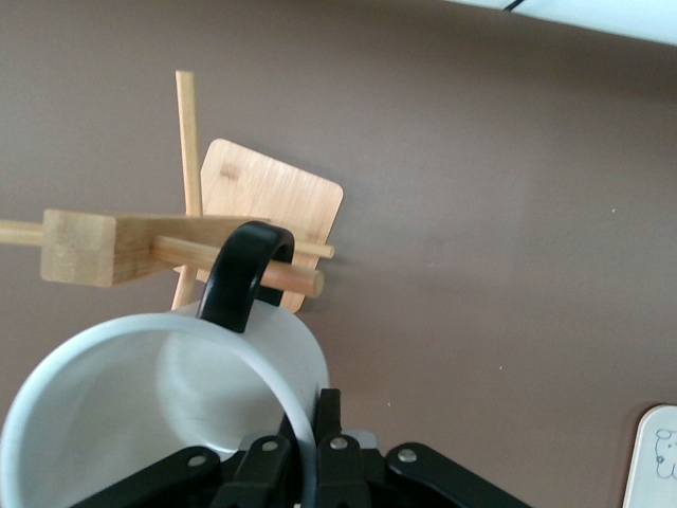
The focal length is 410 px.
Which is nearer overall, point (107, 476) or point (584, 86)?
point (107, 476)

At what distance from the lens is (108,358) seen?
0.15 m

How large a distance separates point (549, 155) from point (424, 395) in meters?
0.32

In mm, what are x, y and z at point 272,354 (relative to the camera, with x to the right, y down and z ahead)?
(-23, 32, 137)

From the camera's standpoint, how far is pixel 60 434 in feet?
0.47

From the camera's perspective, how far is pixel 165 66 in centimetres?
45.8

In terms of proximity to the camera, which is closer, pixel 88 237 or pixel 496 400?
pixel 88 237

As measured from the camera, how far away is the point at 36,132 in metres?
0.46

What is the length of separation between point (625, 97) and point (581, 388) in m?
0.35

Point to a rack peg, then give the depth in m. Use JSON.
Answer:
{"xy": [297, 279], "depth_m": 0.148}

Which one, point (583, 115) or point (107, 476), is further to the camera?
point (583, 115)

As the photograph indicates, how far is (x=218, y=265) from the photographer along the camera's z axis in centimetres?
13.5

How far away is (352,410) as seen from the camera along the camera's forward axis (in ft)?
1.63

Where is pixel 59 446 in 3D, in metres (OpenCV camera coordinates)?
(-0.100, 0.066, 0.144)

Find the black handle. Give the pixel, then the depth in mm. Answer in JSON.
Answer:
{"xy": [245, 273], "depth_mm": 134}

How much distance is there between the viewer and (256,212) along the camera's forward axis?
46.8 cm

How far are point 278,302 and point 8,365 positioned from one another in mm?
485

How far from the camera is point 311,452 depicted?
5.05 inches

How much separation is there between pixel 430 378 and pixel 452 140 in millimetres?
282
